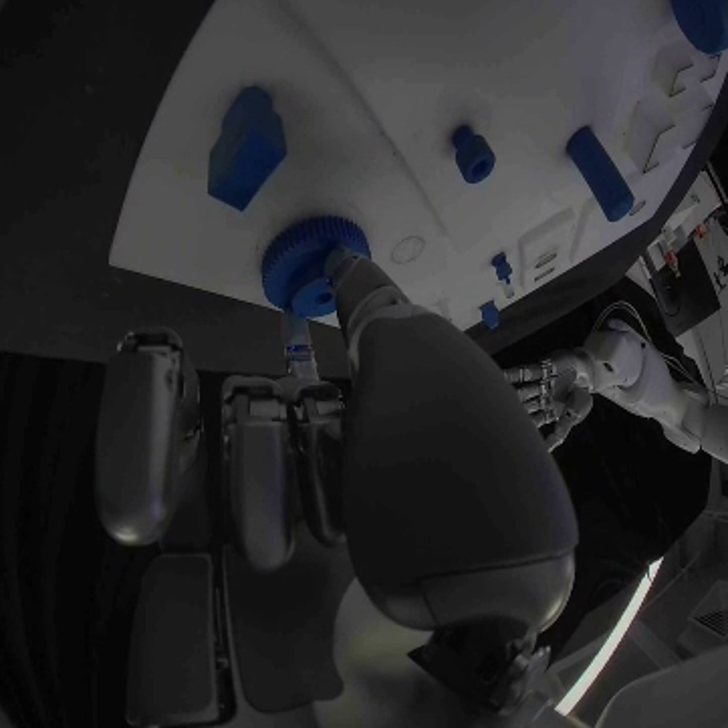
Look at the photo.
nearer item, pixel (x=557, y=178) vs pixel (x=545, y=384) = pixel (x=557, y=178)
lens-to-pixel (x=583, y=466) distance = 0.791 m
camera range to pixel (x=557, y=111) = 0.077 m
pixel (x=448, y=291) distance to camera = 0.239 m
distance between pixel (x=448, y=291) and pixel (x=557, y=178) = 0.131 m
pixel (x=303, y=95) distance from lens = 0.070 m
